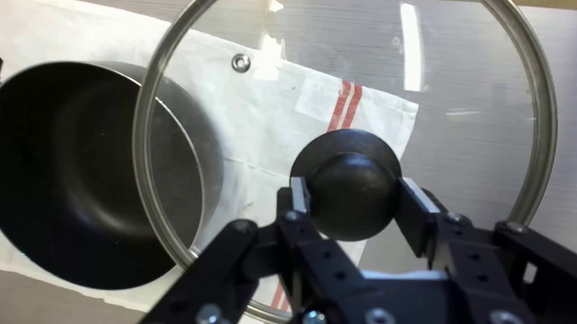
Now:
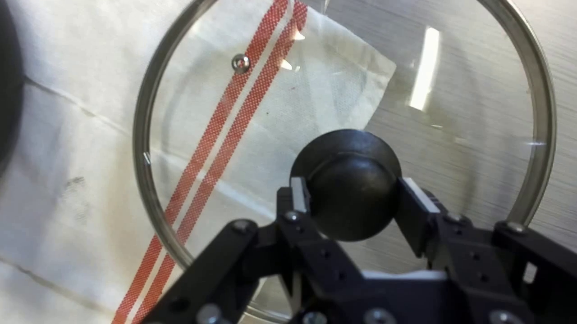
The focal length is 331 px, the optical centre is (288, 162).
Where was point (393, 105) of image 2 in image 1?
[422, 126]
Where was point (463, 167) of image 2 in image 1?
[474, 153]
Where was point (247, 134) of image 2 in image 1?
hidden
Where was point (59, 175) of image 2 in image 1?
[239, 204]
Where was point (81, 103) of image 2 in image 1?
[247, 163]
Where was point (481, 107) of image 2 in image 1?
[476, 116]
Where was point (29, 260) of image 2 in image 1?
hidden
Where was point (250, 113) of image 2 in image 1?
hidden
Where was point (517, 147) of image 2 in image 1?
[505, 134]
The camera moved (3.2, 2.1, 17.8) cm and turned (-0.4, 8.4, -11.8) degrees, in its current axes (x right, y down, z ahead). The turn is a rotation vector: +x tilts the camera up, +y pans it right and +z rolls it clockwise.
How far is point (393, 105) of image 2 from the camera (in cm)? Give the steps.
In image 1: (422, 126)
Lens distortion: small
Without the rotation = (422, 126) rotated by (0.4, -8.4, 11.8) degrees = (373, 147)
Parallax in y = 147 - 105 = 42 px
Pixels from centre = 147 - 162 = -15 px
Depth = (focal length * move down - pixels from centre * move ahead) / parallax = (331 * 2.1 - (-15) * 17.8) / 42 = (695.1 - (-267)) / 42 = 962.1 / 42 = 22.9 cm
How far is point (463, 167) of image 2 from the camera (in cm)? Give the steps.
In image 1: (474, 153)
Lens distortion: small
Without the rotation = (474, 153) rotated by (0.4, -8.4, 11.8) degrees = (413, 182)
Parallax in x = 413 - 463 = -50 px
Pixels from centre = 413 - 288 = 125 px
Depth = (focal length * move right - pixels from centre * move ahead) / parallax = (331 * 3.2 - 125 * 17.8) / (-50) = (1059.2 - 2225) / (-50) = -1165.8 / (-50) = 23.3 cm
